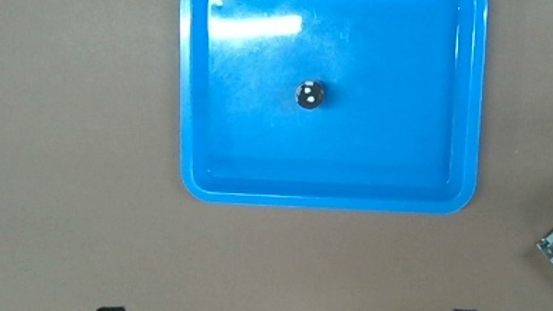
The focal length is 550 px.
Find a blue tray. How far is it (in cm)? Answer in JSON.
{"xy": [386, 41], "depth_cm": 62.4}
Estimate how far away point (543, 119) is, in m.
0.62
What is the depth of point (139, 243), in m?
0.68
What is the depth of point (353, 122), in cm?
63.8
